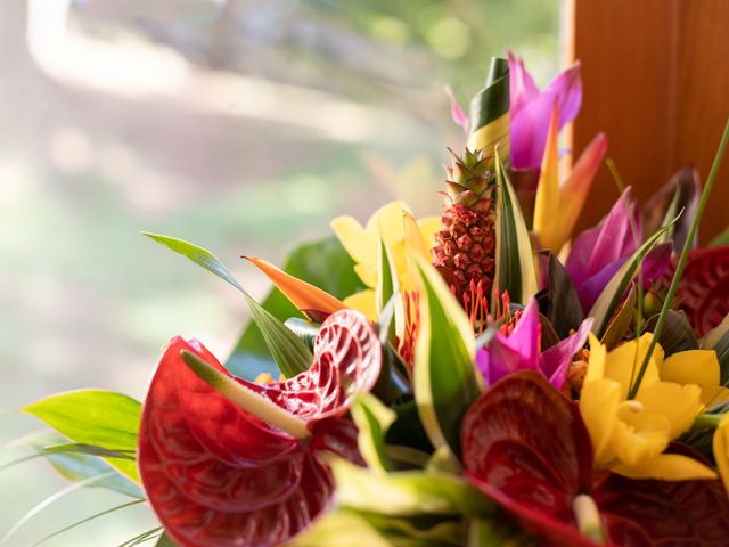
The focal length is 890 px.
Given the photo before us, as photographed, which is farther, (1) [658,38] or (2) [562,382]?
(1) [658,38]

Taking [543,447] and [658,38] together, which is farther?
[658,38]

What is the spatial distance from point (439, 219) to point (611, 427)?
0.75 feet

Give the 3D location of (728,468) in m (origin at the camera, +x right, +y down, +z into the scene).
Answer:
(0.17, 0.09, 0.42)

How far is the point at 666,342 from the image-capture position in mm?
521

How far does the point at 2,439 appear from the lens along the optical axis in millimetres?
932

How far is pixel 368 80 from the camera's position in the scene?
1.01m

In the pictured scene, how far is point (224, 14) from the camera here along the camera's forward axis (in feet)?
2.99

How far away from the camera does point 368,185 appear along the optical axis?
105 cm

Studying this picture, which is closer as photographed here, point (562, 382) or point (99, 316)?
point (562, 382)

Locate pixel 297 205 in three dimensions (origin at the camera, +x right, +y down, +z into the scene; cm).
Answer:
(-8, -8, 103)

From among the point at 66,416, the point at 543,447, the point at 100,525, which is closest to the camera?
the point at 543,447

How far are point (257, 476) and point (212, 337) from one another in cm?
61

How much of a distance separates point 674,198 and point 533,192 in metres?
0.13

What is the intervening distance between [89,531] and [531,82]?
0.66 meters

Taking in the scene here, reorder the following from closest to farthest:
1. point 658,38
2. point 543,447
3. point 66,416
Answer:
point 543,447
point 66,416
point 658,38

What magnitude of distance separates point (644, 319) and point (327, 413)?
0.82 ft

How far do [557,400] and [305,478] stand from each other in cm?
13

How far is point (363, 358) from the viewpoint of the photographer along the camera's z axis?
42 cm

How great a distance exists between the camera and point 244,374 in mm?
686

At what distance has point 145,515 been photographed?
3.26ft

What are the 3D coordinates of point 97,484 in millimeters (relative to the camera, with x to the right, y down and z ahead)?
(-176, 139, 583)

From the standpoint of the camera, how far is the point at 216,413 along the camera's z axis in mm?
448
